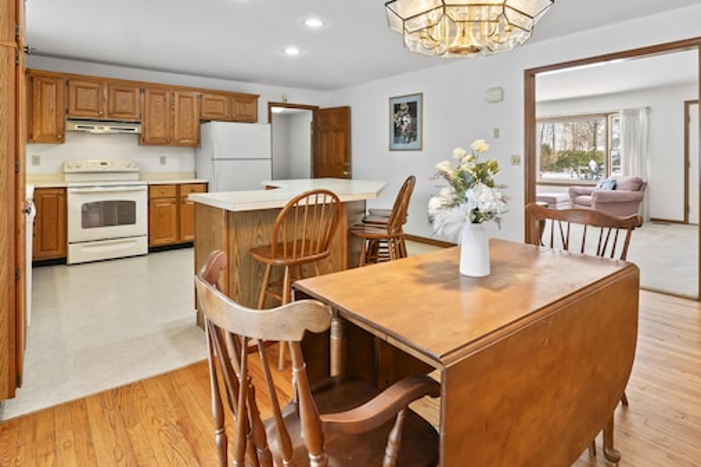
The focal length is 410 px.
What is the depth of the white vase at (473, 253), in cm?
146.5
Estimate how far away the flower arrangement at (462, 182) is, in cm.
142.3
